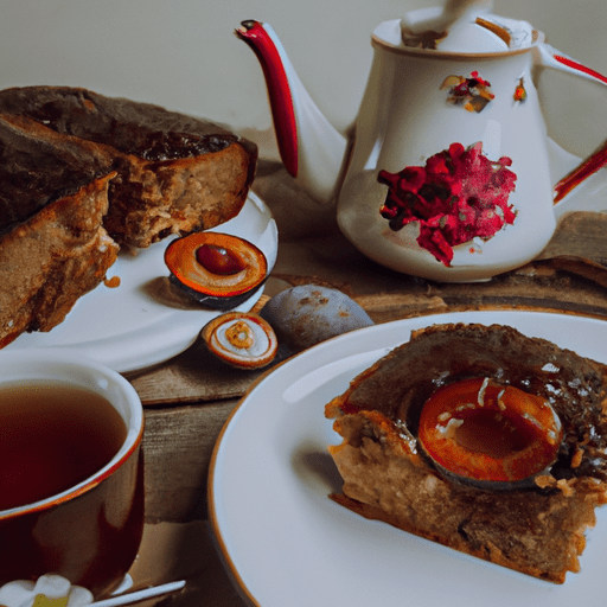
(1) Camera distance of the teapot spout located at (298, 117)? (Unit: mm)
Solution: About 504 mm from the camera.
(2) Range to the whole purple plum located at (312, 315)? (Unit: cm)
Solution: Looks like 46.6 cm.
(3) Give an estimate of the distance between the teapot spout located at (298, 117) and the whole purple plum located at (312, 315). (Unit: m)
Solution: I get 0.100 m.
